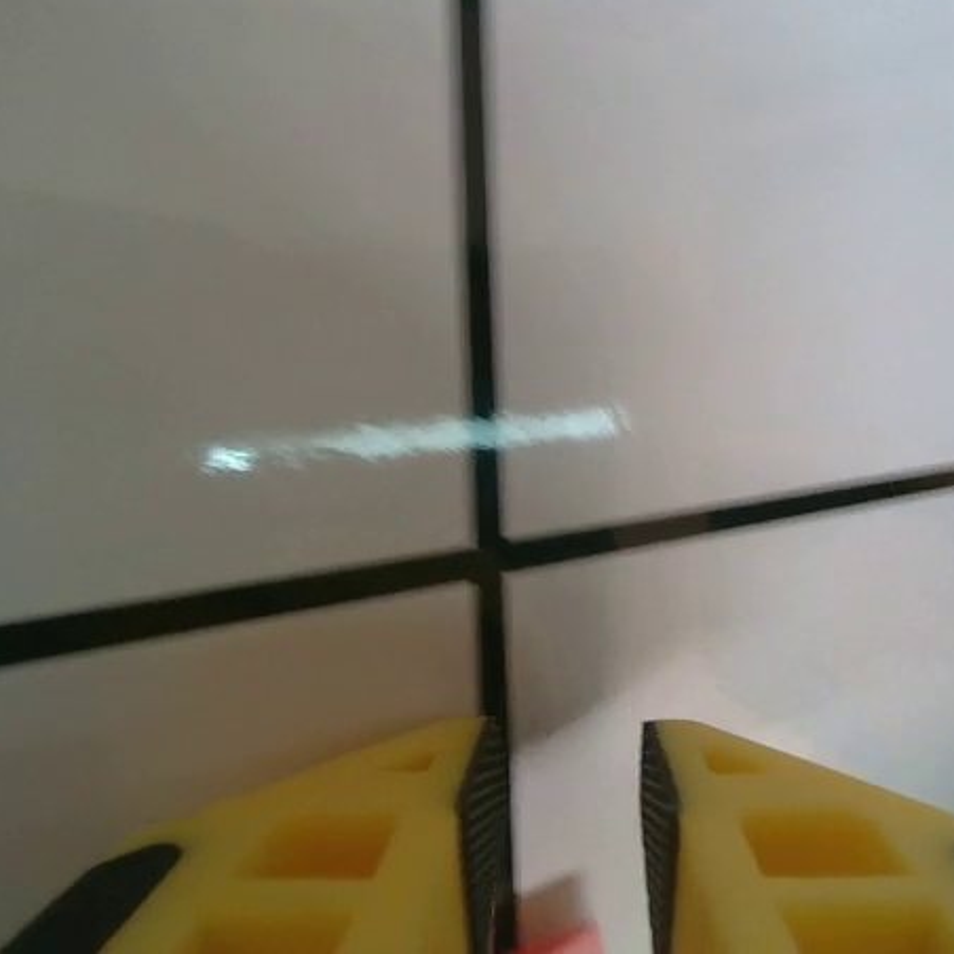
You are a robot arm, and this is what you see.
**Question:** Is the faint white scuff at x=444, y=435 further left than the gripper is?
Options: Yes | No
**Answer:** Yes

